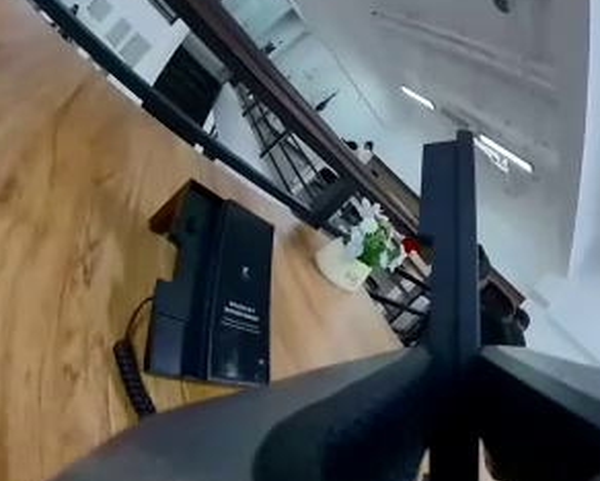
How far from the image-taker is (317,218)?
3.373ft

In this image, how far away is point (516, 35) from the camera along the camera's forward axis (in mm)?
2296

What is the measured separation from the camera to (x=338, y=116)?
5.34 metres

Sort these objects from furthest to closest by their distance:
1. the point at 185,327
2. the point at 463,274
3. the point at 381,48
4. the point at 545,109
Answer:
the point at 381,48
the point at 545,109
the point at 185,327
the point at 463,274

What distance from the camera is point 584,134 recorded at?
3.907 ft

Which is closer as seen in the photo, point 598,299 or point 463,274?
point 463,274

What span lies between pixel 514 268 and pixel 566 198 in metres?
2.68

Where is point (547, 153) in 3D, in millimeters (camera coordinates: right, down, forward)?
(3337, -1174, 3231)

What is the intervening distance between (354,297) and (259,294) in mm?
436

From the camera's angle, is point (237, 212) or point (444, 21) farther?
point (444, 21)

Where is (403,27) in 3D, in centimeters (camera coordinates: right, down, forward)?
(139.6, -341.8, 411.6)

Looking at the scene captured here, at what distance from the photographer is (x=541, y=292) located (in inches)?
147.18

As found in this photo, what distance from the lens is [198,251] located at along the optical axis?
33.2 cm

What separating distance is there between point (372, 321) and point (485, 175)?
536.8 centimetres

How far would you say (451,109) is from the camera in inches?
179.34

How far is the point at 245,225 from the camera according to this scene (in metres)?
0.38

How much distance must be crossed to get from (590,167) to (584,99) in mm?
794

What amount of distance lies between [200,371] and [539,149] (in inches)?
187.51

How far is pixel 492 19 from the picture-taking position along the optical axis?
96.12 inches

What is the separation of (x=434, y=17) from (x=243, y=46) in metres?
4.29

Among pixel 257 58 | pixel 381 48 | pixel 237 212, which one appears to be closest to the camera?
pixel 237 212

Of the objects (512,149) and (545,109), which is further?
(512,149)

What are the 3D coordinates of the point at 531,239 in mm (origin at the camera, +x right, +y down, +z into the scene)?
(3628, 104, 4075)
